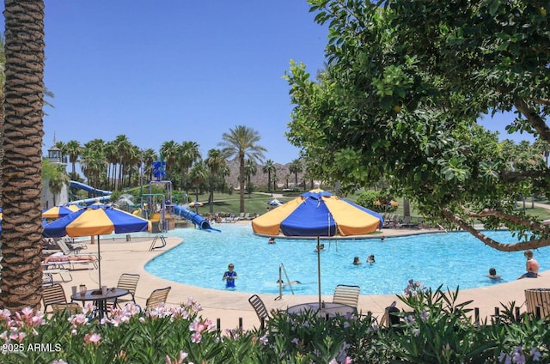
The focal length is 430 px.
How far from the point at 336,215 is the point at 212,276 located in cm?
1291

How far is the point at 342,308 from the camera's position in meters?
8.74

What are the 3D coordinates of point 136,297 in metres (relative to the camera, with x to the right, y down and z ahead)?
(-3.92, 3.26, 12.28)

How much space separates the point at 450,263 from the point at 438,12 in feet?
66.1

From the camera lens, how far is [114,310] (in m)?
4.63

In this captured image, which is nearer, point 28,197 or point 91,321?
point 91,321

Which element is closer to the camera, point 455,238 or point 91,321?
point 91,321

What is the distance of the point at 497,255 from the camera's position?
2425 centimetres

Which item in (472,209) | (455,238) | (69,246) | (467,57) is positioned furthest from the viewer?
(455,238)

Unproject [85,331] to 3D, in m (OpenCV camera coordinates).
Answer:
(-1.83, 1.45, 4.20)

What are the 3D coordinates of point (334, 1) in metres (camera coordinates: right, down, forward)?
(0.63, -1.91, 4.60)

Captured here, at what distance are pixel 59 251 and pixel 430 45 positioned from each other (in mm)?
22967

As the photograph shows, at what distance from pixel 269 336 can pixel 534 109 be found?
428cm

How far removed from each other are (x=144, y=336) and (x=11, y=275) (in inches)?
160

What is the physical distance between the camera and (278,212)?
8.74 meters

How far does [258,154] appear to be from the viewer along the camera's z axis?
55281 millimetres

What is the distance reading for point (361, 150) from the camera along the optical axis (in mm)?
3914

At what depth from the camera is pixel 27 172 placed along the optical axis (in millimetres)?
6945

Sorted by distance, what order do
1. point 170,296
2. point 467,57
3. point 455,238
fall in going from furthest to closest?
point 455,238 → point 170,296 → point 467,57

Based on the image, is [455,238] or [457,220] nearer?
[457,220]

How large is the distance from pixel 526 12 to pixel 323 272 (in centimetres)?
1825

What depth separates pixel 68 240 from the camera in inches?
1156

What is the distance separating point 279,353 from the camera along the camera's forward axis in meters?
3.78
